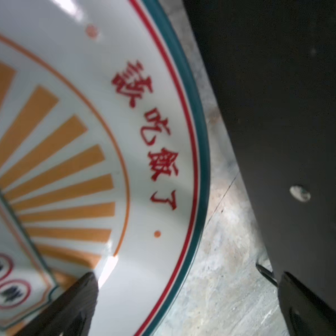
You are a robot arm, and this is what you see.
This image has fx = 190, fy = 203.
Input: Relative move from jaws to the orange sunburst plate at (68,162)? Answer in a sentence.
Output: From the current fingertip position, the orange sunburst plate at (68,162) is reached by moving 0.051 m left, 0.055 m up and 0.014 m forward.
